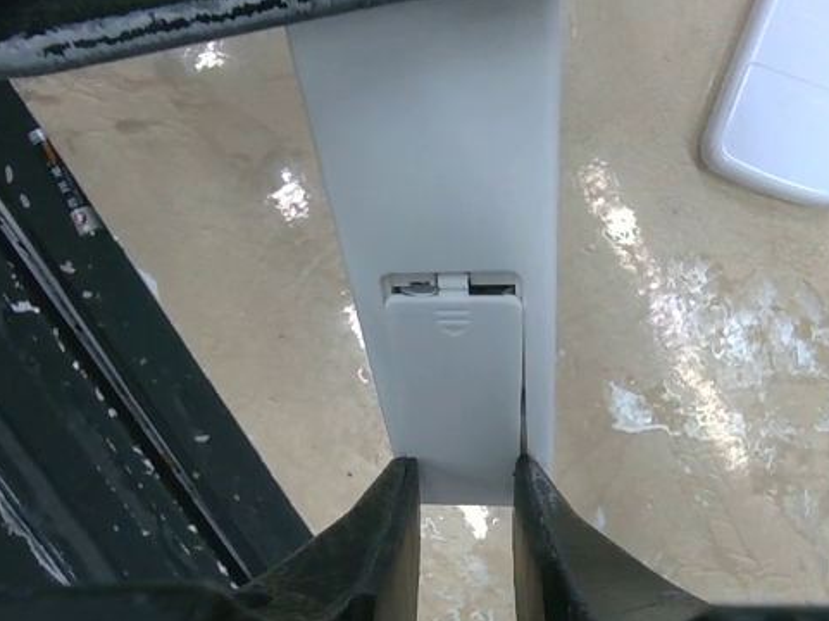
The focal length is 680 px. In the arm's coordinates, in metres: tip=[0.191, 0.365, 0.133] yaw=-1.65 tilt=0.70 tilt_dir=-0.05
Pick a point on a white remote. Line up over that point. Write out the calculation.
White remote: pixel (826, 47)
Where the gripper would land: (467, 471)
Offset right in the image ≈ 0.115 m
Offset up in the image ≈ 0.115 m
Image right, in the arm's axes = (cos(yaw), sin(yaw)) = (cos(-1.65), sin(-1.65)) = (-0.079, -0.997)
Image up, in the arm's axes = (-sin(yaw), cos(yaw)) = (0.997, -0.079)
Move = offset right · image right + offset up · image up = 0.115 · (-0.079, -0.997) + 0.115 · (0.997, -0.079) = (0.106, -0.124) m
New position = tip + move = (0.191, 0.365) + (0.106, -0.124) = (0.297, 0.241) m
Distance to move = √(0.106² + (-0.124)²) = 0.163 m
Lined up already (within 0.02 m)? 0.163 ≥ 0.02, so no
